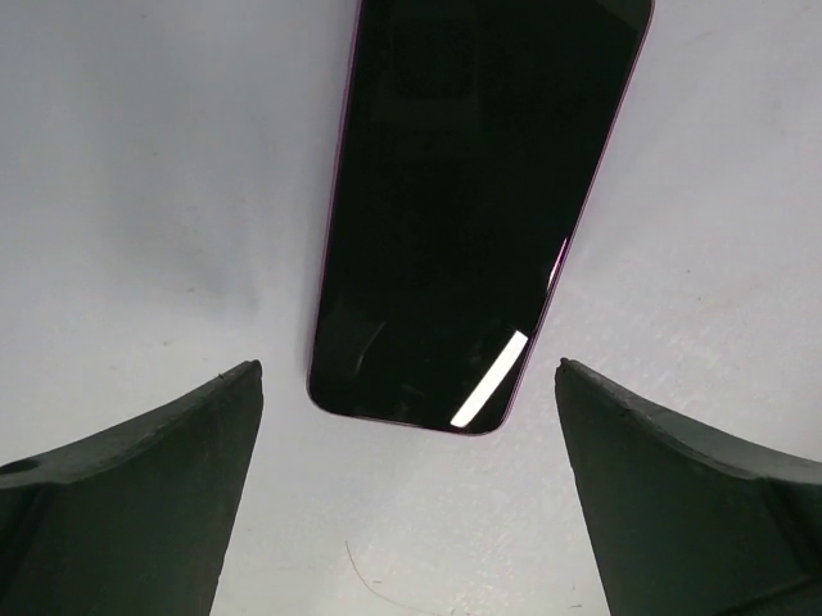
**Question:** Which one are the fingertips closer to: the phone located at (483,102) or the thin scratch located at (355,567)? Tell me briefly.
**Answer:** The phone is the nearer one.

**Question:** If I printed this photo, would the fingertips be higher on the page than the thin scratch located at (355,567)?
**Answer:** Yes.

